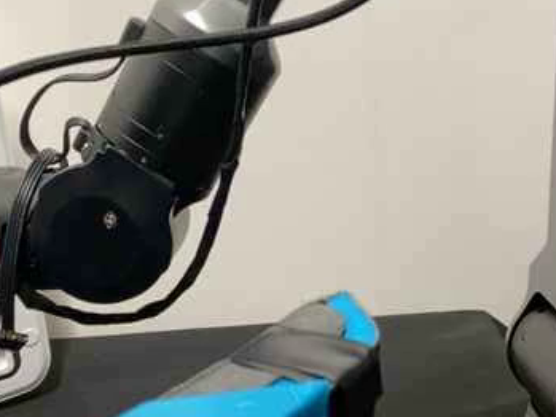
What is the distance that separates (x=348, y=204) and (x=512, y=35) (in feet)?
0.72

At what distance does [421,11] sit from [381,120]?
0.342 ft

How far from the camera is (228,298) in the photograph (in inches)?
29.28

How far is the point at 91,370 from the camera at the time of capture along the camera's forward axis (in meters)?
0.67

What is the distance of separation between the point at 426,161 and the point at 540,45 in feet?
0.49

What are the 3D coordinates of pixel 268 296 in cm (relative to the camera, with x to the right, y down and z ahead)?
(-1.0, 9.3, 74.4)

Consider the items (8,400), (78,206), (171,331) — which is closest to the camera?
(78,206)

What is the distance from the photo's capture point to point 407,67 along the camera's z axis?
69.6cm

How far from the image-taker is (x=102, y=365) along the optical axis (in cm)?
68.3

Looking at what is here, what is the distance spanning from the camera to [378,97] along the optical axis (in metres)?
0.70

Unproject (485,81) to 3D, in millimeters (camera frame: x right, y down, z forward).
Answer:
(197, -121, 703)

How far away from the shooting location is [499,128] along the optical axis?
714 millimetres

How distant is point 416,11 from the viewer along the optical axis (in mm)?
686

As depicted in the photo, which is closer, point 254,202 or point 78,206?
point 78,206

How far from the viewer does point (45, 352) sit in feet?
2.06

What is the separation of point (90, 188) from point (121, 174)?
0.01m

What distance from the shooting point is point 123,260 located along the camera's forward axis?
0.27m

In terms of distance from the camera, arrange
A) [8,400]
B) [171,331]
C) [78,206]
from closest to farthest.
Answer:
[78,206]
[8,400]
[171,331]

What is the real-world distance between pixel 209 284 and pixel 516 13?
396 millimetres

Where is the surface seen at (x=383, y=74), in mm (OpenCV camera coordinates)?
(100, -129, 697)

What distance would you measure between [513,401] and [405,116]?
0.29 meters

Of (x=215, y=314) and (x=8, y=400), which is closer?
(x=8, y=400)
